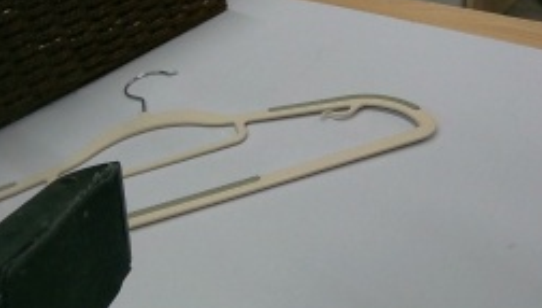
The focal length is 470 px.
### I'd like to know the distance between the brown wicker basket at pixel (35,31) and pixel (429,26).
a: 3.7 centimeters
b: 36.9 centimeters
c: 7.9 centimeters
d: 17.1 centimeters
b: 36.9 centimeters

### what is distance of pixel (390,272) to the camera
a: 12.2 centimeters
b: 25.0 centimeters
b: 25.0 centimeters

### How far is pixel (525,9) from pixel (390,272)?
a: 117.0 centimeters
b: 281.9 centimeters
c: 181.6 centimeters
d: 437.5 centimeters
c: 181.6 centimeters

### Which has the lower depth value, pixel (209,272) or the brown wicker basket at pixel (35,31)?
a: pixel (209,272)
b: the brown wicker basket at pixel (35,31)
a: pixel (209,272)

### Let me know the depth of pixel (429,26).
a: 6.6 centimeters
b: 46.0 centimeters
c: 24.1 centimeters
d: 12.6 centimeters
b: 46.0 centimeters

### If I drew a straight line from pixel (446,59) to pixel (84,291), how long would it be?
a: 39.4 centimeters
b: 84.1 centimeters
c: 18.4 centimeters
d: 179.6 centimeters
a: 39.4 centimeters

